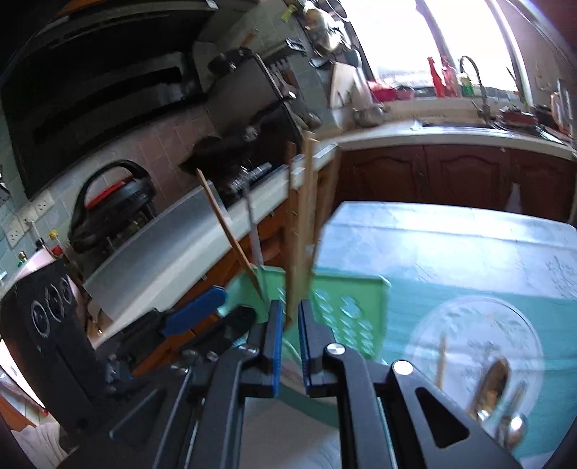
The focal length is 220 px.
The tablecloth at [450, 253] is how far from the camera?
31.5 centimetres
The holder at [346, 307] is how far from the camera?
18.0 centimetres
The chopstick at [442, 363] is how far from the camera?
18.9 centimetres
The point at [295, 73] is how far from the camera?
86.4 centimetres
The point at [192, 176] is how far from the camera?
95.4 centimetres
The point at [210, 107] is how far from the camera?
92.9 centimetres
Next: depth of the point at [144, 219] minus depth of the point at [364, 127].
-50.6 centimetres
